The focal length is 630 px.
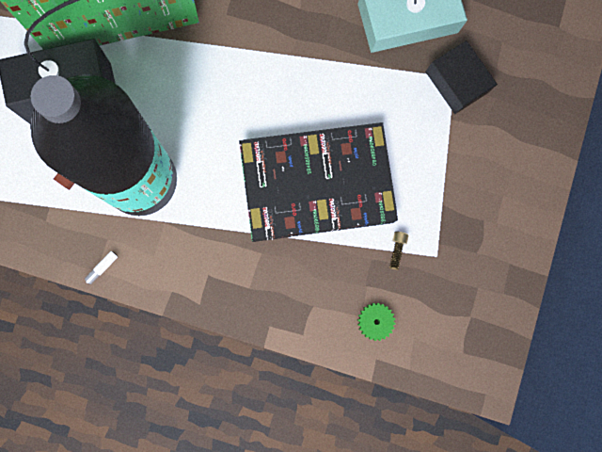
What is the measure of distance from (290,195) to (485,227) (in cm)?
24.1

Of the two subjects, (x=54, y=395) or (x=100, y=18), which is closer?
(x=100, y=18)

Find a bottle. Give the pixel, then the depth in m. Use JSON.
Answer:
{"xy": [101, 143], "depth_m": 0.487}

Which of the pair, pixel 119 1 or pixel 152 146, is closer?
pixel 152 146

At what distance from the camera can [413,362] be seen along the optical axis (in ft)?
2.426

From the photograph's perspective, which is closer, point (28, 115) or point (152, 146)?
point (152, 146)

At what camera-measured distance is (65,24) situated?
2.263ft

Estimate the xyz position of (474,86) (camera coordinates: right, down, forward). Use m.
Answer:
(0.205, -0.165, 0.748)

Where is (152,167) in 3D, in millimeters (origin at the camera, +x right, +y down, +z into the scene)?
(-142, -56, 600)

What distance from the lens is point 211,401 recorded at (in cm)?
131.1

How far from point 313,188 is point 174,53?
0.792ft

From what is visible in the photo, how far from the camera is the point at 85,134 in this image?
47.2 centimetres

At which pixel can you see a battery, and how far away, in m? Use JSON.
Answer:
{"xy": [101, 267], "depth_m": 0.721}

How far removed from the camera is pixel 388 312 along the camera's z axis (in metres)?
0.733

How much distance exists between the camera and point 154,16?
2.379 feet

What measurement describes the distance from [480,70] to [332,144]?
0.198 m

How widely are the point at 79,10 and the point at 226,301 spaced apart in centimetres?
35.8

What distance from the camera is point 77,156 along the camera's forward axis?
19.17 inches

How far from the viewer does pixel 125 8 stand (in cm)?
69.1

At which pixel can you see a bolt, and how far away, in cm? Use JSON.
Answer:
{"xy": [398, 248], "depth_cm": 74.0}

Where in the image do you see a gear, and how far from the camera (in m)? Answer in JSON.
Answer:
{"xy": [382, 318], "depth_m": 0.732}
